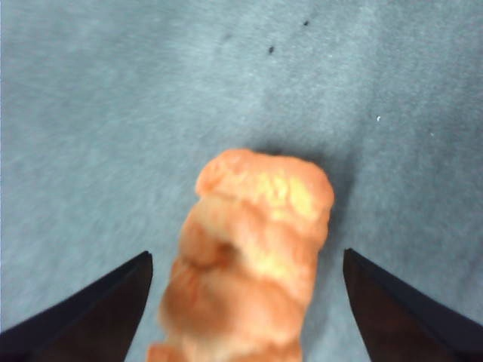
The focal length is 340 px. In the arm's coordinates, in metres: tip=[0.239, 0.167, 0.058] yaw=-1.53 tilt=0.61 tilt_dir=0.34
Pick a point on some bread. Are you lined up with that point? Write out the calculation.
Bread: pixel (235, 302)
Going straight down, the gripper lands at: (250, 261)
Error right in the picture ≈ -0.004 m
Error up in the picture ≈ -0.013 m
Picture right, in the arm's axes = (cos(yaw), sin(yaw)) = (cos(-1.53), sin(-1.53)) = (0.041, -0.999)
Picture up, in the arm's axes = (-sin(yaw), cos(yaw)) = (0.999, 0.041)
Move = error right · picture right + error up · picture up = -0.004 · (0.041, -0.999) + (-0.013) · (0.999, 0.041) = (-0.013, 0.003) m
Goal = tip + move = (0.239, 0.167) + (-0.013, 0.003) = (0.226, 0.170) m
Distance to move = √((-0.013)² + 0.003²) = 0.013 m
Lined up (within 0.02 m)? 0.013 < 0.02, so yes
